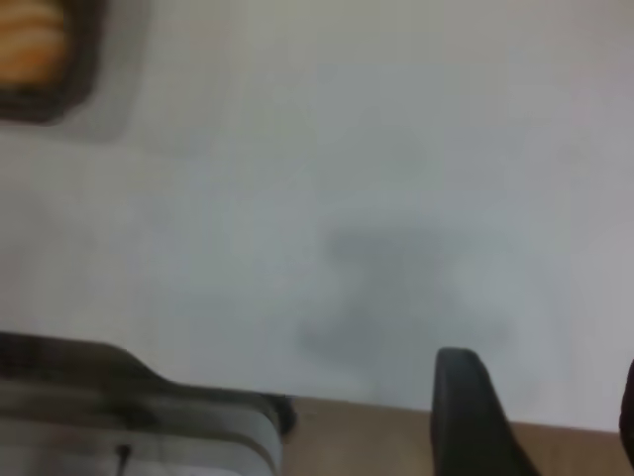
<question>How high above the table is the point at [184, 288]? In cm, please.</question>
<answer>0.0</answer>
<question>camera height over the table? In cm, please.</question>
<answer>47.0</answer>
